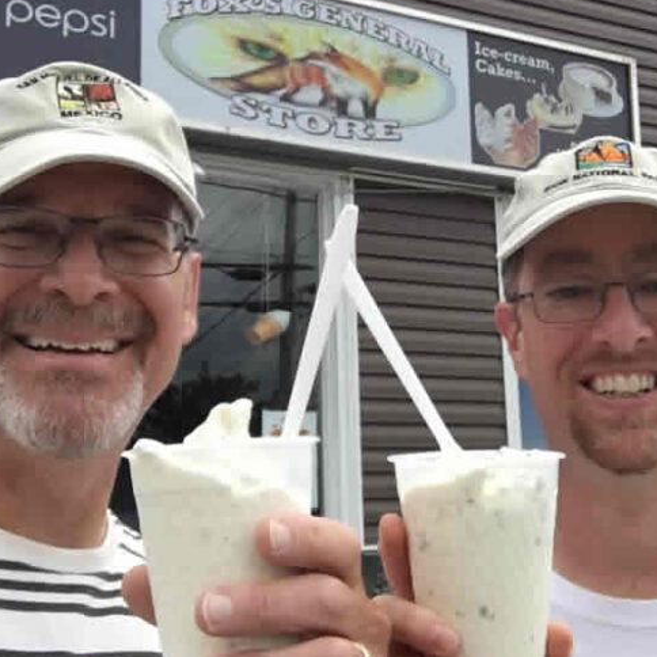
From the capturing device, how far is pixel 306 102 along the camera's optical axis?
623 centimetres

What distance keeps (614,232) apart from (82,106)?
115 centimetres

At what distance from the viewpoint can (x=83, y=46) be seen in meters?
5.56

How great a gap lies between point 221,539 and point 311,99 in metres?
5.24

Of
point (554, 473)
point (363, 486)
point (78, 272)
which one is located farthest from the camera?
point (363, 486)

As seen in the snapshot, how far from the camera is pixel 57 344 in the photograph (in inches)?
74.0

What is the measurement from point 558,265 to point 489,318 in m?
4.83

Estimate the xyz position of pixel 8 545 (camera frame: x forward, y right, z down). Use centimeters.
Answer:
(183, -58, 39)

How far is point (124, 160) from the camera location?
1.90m

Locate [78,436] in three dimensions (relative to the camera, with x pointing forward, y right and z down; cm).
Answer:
(183, -46, 20)

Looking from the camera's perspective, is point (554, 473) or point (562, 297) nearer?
point (554, 473)

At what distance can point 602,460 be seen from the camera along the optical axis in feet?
6.58

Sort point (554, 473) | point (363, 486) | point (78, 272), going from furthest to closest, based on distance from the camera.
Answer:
1. point (363, 486)
2. point (78, 272)
3. point (554, 473)

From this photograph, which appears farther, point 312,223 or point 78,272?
point 312,223

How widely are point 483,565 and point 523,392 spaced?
18.6 feet

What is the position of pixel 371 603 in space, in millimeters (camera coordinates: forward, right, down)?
(1320, 56, 359)

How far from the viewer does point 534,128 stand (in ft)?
23.4

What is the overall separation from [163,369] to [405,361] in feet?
1.99

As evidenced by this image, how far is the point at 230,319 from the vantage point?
634 cm

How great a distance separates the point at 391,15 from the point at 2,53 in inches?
103

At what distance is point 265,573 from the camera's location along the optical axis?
130 cm

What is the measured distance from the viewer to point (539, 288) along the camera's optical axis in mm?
2135

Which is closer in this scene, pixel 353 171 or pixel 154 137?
pixel 154 137
